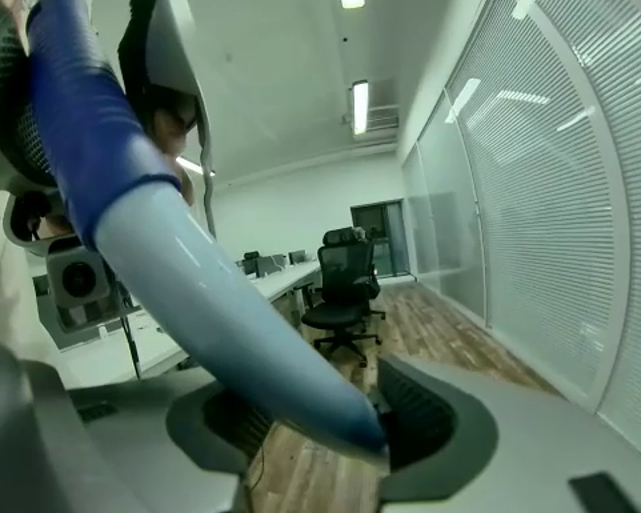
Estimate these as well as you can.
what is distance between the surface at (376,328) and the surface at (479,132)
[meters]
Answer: 2.267 m
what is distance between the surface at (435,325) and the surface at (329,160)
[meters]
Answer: 3.865 m
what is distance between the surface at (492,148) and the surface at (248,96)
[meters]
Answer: 3.426 m
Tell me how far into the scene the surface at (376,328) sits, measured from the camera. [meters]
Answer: 2.281 m
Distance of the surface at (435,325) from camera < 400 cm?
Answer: yes
